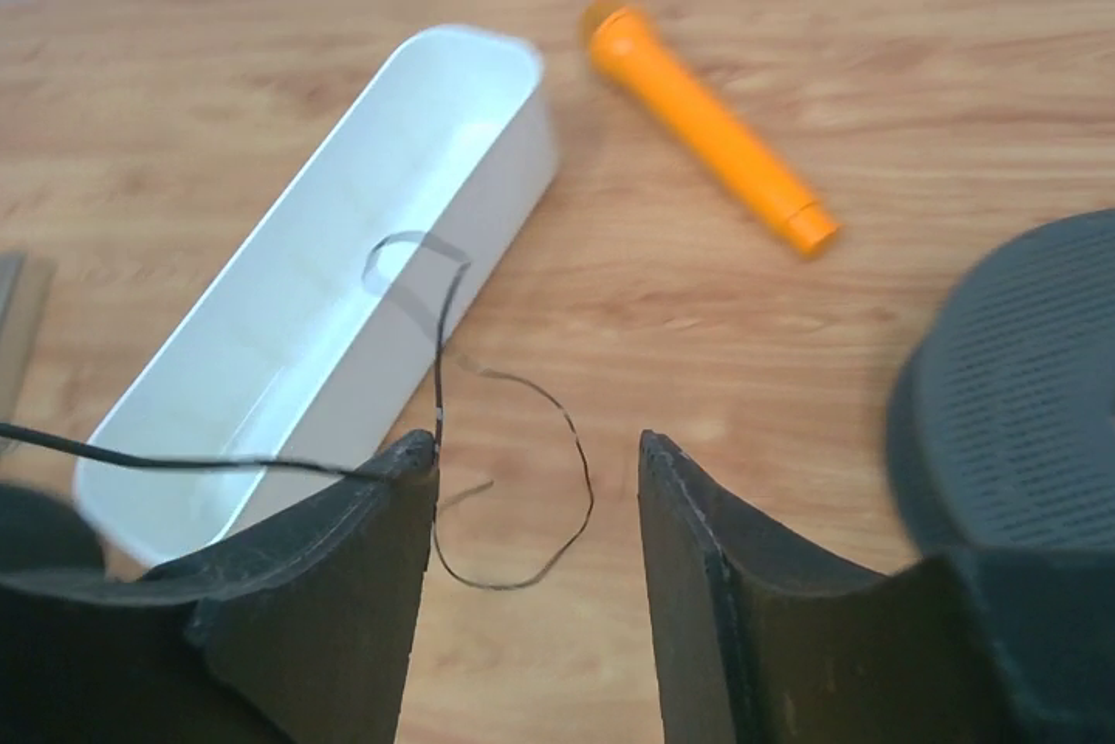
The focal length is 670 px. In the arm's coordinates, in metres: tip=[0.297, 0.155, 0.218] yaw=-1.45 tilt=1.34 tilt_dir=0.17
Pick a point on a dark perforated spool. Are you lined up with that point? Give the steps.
Dark perforated spool: at (1072, 341)
Where the gripper would land if lowered vertically: (627, 583)
Error right in the picture ~ 0.195 m
Error up in the picture ~ 0.081 m
Picture right, in the arm's axes = (cos(yaw), sin(yaw)) = (cos(-1.45), sin(-1.45)) = (0.121, -0.993)
Picture up, in the arm's axes = (-sin(yaw), cos(yaw)) = (0.993, 0.121)
Move = error right * picture right + error up * picture up = 0.195 * (0.121, -0.993) + 0.081 * (0.993, 0.121) = (0.104, -0.184) m
Target = tip + move = (0.297, 0.155) + (0.104, -0.184) = (0.401, -0.029) m
Length of the move = sqrt(0.104**2 + (-0.184)**2) = 0.211 m
Lined up (within 0.02 m)? 0.211 >= 0.02, so no
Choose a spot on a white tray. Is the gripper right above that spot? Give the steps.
White tray: at (287, 368)
Where the gripper would land if lowered vertically: (627, 583)
Error right in the picture ~ -0.209 m
Error up in the picture ~ 0.135 m
Picture right, in the arm's axes = (cos(yaw), sin(yaw)) = (cos(-1.45), sin(-1.45)) = (0.121, -0.993)
Picture up, in the arm's axes = (-sin(yaw), cos(yaw)) = (0.993, 0.121)
Move = error right * picture right + error up * picture up = -0.209 * (0.121, -0.993) + 0.135 * (0.993, 0.121) = (0.109, 0.224) m
Target = tip + move = (0.297, 0.155) + (0.109, 0.224) = (0.406, 0.379) m
Length of the move = sqrt(0.109**2 + 0.224**2) = 0.249 m
Lined up (within 0.02 m)? 0.249 >= 0.02, so no
